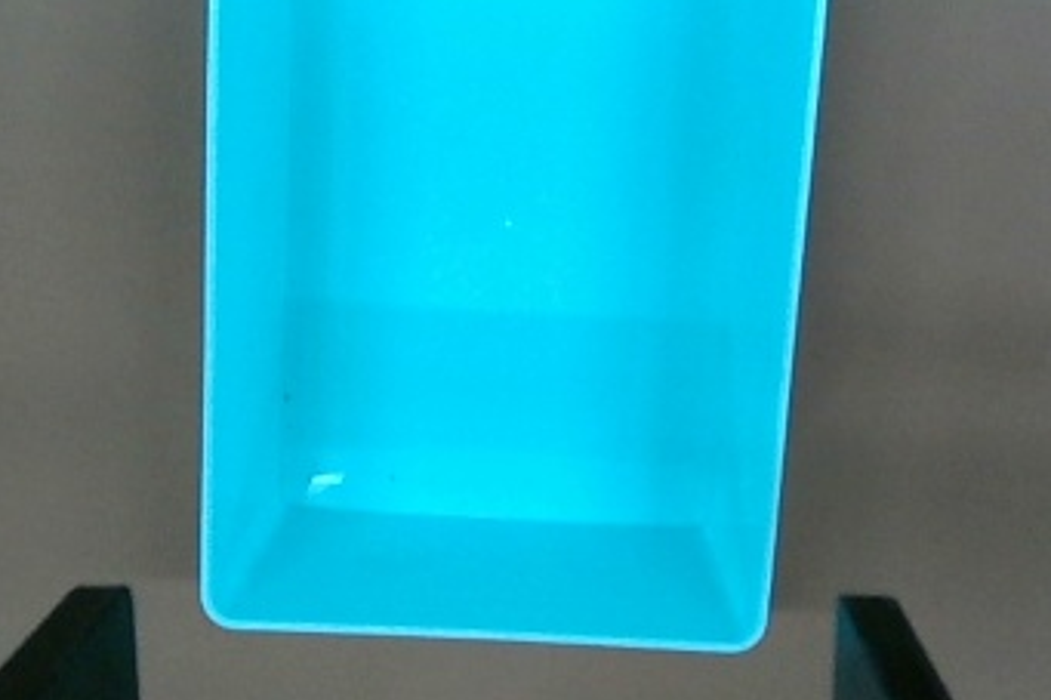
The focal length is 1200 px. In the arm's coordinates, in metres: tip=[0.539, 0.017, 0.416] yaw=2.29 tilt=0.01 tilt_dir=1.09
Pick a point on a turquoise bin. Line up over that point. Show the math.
Turquoise bin: pixel (503, 254)
Spot straight below the gripper: (539, 204)
Error right in the picture ≈ -0.017 m
Error up in the picture ≈ -0.024 m
Picture right, in the arm's axes = (cos(yaw), sin(yaw)) = (cos(2.29), sin(2.29)) = (-0.659, 0.752)
Picture up, in the arm's axes = (-sin(yaw), cos(yaw)) = (-0.752, -0.659)
Move = error right × picture right + error up × picture up = -0.017 × (-0.659, 0.752) + (-0.024) × (-0.752, -0.659) = (0.029, 0.003) m
Goal = tip + move = (0.539, 0.017) + (0.029, 0.003) = (0.568, 0.020) m
Length of the move = √(0.029² + 0.003²) = 0.029 m
Already lined up (within 0.02 m)? 0.029 ≥ 0.02, so no
